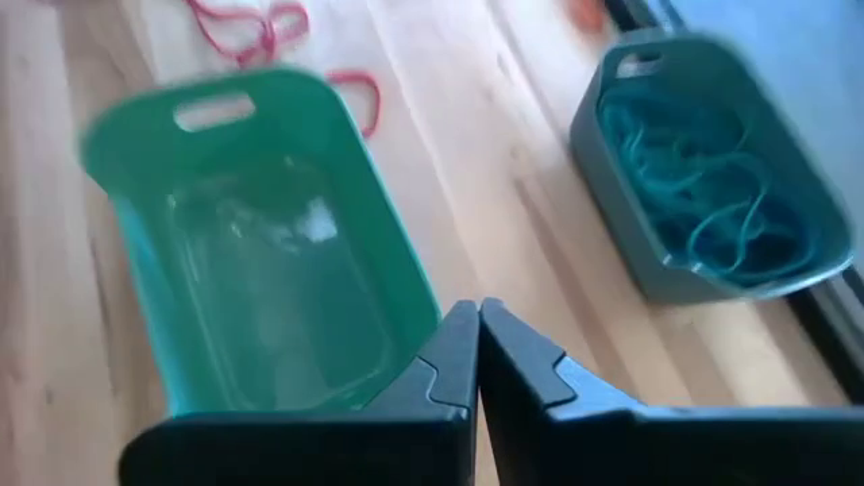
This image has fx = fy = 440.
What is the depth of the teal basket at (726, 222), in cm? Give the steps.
True span ≈ 15.7 cm
Edges: (633, 34), (765, 297)
Span in pixels = √((765 − 633)² + (297 − 34)²) = 294 px
Depth = focal length × true span ÷ span in pixels = 440 × 15.7 ÷ 294 = 23.5 cm
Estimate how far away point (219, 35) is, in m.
0.265
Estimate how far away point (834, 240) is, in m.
0.223
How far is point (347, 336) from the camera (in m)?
0.213
